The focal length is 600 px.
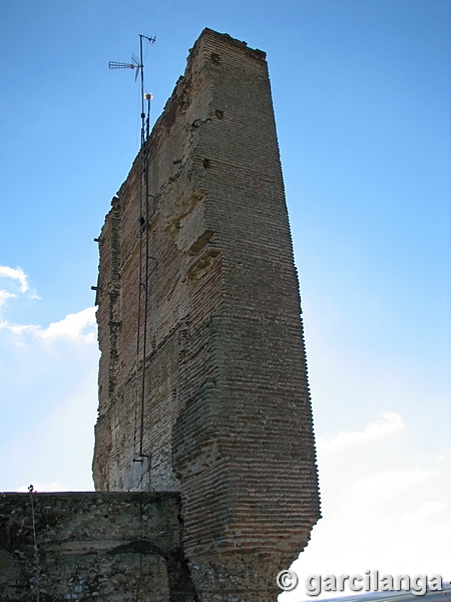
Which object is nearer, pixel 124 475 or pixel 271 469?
pixel 271 469

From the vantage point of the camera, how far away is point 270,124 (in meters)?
8.81

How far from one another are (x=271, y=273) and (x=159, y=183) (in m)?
3.55

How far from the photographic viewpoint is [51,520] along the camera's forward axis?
650 centimetres

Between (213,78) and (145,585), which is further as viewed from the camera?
(213,78)

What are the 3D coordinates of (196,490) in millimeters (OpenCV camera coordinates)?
(-313, 2068, 6562)

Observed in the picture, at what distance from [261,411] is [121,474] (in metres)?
4.12

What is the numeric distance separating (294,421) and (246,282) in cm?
175

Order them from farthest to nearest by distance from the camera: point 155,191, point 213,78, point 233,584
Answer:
1. point 155,191
2. point 213,78
3. point 233,584

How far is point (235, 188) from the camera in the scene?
7.99m

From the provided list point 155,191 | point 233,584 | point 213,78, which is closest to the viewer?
point 233,584

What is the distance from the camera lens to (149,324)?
9570 mm

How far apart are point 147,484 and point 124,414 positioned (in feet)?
6.34

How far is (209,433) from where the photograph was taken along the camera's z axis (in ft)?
20.6

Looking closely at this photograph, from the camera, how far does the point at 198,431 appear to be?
651 cm

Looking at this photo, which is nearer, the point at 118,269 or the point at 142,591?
the point at 142,591

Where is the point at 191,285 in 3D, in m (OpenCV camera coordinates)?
(-0.44, -0.20, 7.83)

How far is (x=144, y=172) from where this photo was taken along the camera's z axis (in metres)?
11.0

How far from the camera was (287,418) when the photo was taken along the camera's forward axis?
6629 millimetres

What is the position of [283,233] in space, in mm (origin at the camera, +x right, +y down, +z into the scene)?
(761, -894, 7922)

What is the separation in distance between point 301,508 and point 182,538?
57.6 inches

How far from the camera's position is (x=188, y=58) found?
9.52 metres

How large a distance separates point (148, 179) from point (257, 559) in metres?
6.99
